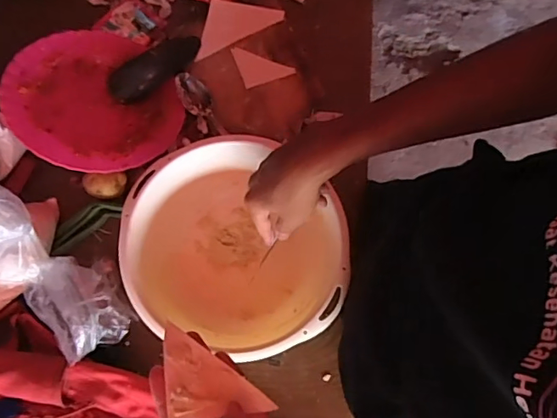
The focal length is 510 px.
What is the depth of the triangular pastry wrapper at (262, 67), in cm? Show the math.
Opposite edges: (230, 49), (296, 72)
Actual size: about 9.7 cm
Size in the image = sqrt((296 - 230)^2 + (72 - 49)^2) = 70 px
Depth = focal length * actual size / size in the image = 510 * 9.7 / 70 = 70.7 cm
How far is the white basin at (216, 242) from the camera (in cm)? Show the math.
Opposite edges: (117, 247), (349, 247)
Actual size: about 27.5 cm
Size in the image = 349 - 117 = 232 px
Depth = focal length * actual size / size in the image = 510 * 27.5 / 232 = 60.5 cm
